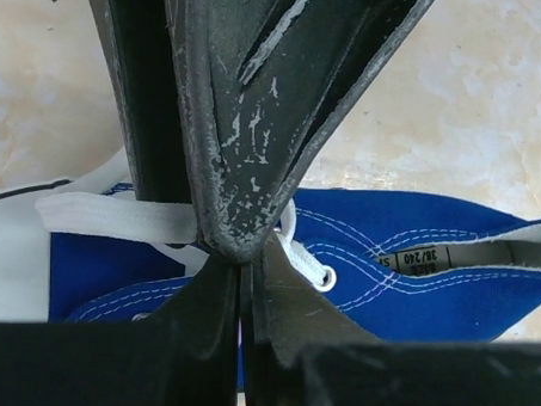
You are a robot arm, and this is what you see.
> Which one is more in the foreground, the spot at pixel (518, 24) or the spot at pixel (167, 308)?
the spot at pixel (167, 308)
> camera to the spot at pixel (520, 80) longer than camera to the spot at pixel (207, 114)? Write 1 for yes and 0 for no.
1
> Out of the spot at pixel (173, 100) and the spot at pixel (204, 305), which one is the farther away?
the spot at pixel (173, 100)
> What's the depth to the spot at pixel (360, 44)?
11.7 cm
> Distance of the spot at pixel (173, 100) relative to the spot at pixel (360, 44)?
4.7 cm
